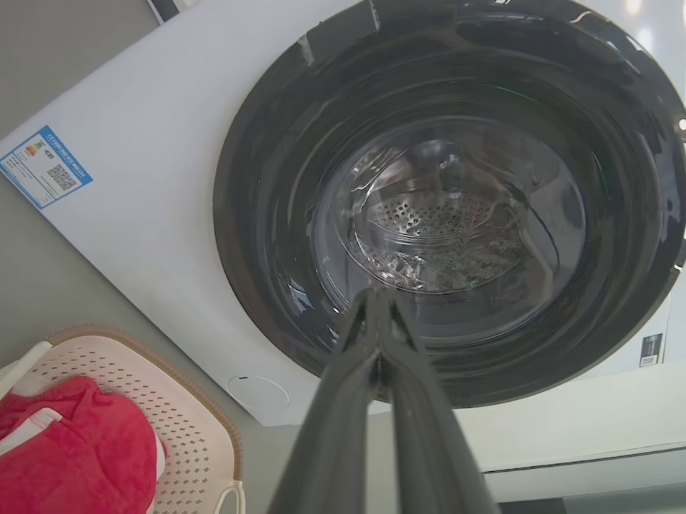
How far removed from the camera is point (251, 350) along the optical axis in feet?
1.707

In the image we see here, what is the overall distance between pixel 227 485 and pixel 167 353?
0.209 meters

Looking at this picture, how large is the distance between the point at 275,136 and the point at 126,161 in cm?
17.1

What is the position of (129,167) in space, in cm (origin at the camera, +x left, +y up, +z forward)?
(21.7, 9.2, 37.2)

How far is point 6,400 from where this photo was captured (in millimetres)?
346

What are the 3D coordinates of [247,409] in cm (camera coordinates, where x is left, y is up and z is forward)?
(16.3, -26.3, 62.4)

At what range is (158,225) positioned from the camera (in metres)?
0.411

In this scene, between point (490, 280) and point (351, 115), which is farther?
point (490, 280)

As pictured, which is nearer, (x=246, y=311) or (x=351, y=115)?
(x=351, y=115)

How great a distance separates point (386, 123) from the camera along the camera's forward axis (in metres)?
0.307

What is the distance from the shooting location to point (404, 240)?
40.9 cm

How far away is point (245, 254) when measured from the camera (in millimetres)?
388

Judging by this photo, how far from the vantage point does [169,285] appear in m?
0.466

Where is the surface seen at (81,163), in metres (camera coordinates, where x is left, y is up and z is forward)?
(0.270, 0.098, 0.378)

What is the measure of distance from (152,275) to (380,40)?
1.263ft

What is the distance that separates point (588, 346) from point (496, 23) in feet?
1.179

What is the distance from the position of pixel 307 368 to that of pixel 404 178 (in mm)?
268

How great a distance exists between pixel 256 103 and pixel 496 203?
10.16 inches

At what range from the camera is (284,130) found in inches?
12.00

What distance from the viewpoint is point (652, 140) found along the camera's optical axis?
0.824 ft

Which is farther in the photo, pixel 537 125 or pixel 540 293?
pixel 540 293
